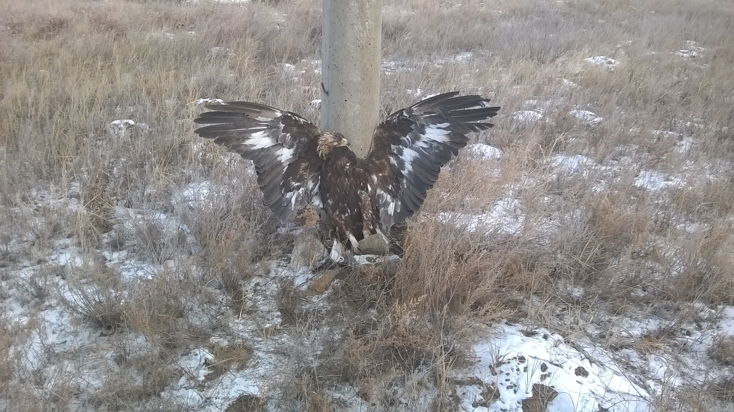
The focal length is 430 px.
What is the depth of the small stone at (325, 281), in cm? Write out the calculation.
Edges: (311, 291), (337, 269)
True size: about 23.7 cm
Size in pixels = sqrt((337 - 311)^2 + (291 - 269)^2) = 34 px
Distance from the camera = focal length * true size / size in pixels = 430 * 23.7 / 34 = 299.7 cm
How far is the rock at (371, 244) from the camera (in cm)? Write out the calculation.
Edges: (358, 246), (388, 246)
True size: about 23.6 cm
Size in pixels = 388 - 358 = 30 px
Distance from the camera = focal length * true size / size in pixels = 430 * 23.6 / 30 = 338.3 cm
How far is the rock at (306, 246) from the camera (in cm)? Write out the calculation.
Edges: (310, 228), (310, 269)
True size: about 30.6 cm
Size in pixels = 269 - 228 = 41 px
Distance from the camera = focal length * true size / size in pixels = 430 * 30.6 / 41 = 320.9 cm
